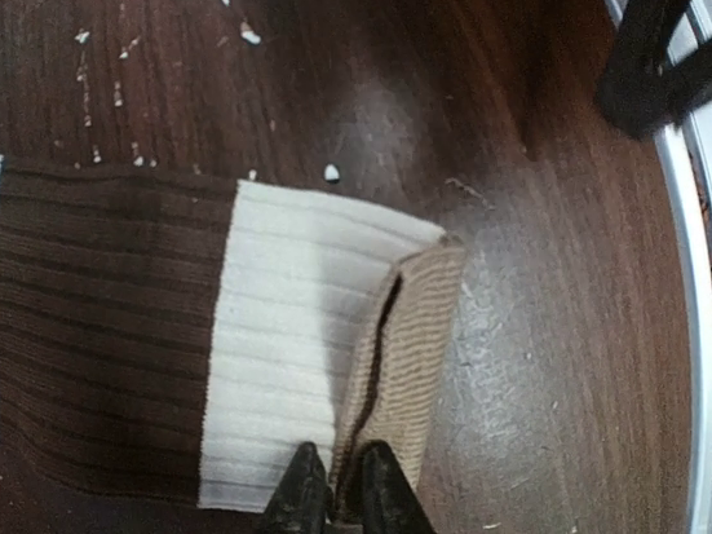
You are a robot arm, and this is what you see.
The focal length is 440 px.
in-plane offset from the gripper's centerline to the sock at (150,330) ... left 45mm, up 29mm
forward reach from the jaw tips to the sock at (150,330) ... 12mm
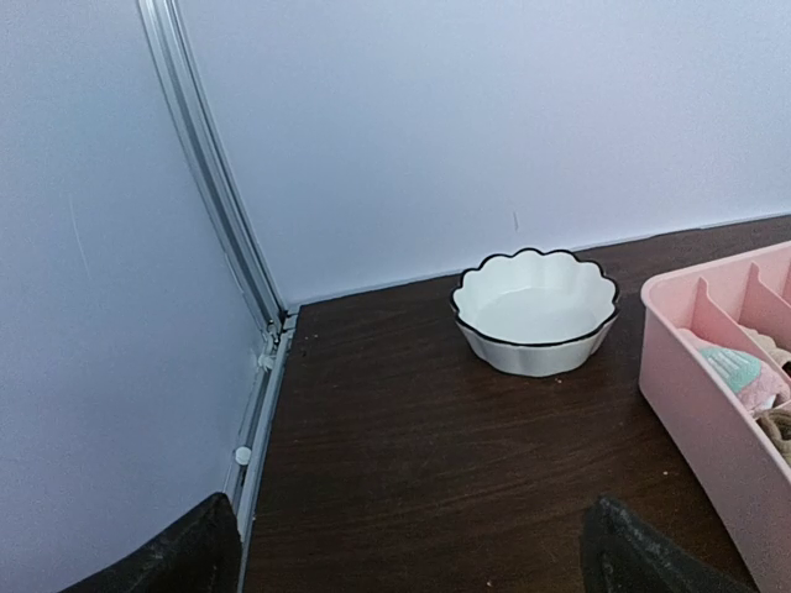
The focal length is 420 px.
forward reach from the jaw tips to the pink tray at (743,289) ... 178mm
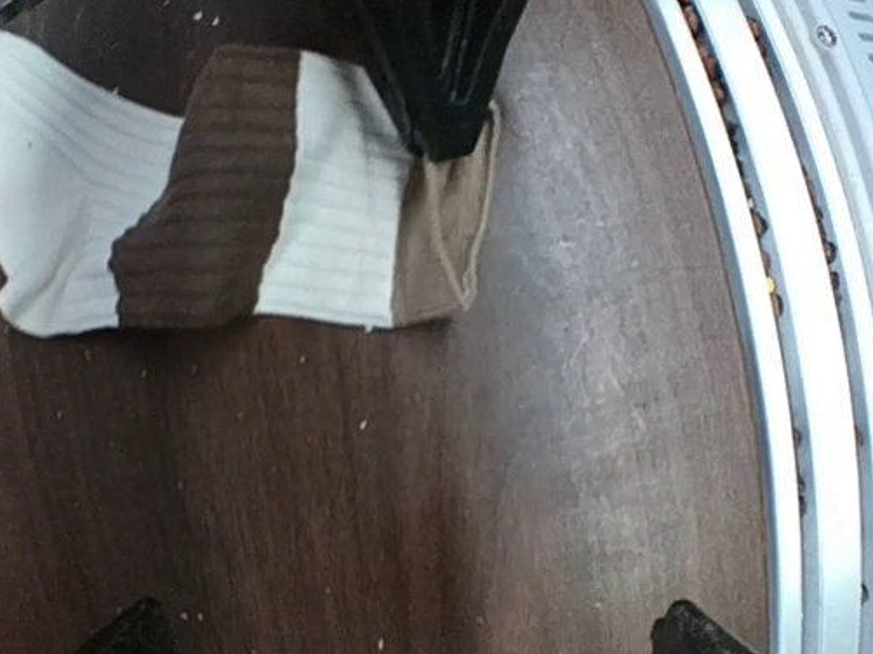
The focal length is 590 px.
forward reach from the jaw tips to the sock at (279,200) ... 103mm
